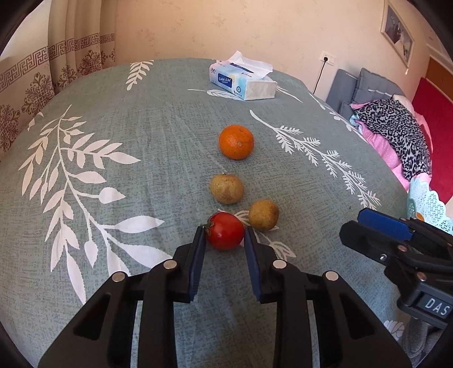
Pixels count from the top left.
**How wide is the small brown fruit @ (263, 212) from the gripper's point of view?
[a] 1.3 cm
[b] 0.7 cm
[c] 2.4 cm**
c

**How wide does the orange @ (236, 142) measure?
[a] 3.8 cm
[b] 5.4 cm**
a

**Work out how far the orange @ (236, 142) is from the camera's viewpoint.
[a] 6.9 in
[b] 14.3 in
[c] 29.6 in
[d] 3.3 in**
a

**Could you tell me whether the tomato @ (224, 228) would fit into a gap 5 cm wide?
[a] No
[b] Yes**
b

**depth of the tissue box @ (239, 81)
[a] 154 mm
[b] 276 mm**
b

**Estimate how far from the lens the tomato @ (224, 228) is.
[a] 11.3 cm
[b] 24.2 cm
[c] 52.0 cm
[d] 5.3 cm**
a

